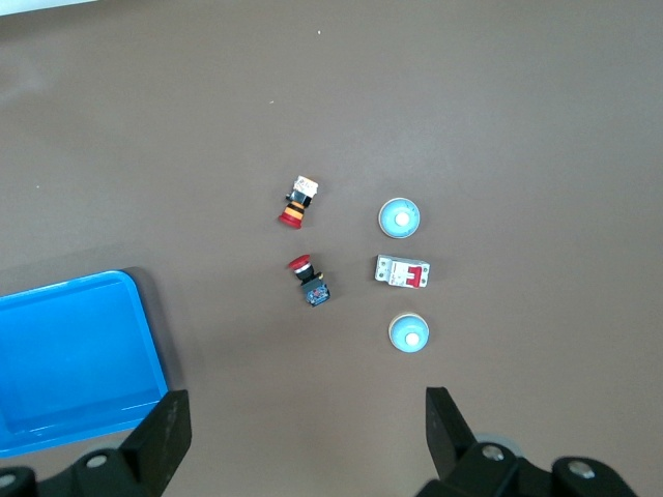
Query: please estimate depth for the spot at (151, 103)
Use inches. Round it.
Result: The range from the camera to the spot at (151, 103) is 25 inches.
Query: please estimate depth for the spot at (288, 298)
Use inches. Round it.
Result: The range from the camera to the spot at (288, 298) is 26 inches.
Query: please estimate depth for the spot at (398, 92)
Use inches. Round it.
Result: The range from the camera to the spot at (398, 92) is 24 inches.
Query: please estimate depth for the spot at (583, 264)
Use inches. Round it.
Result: The range from the camera to the spot at (583, 264) is 25 inches.
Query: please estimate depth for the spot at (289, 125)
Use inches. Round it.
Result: The range from the camera to the spot at (289, 125) is 25 inches.
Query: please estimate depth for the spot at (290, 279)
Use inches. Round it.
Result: The range from the camera to the spot at (290, 279) is 26 inches.
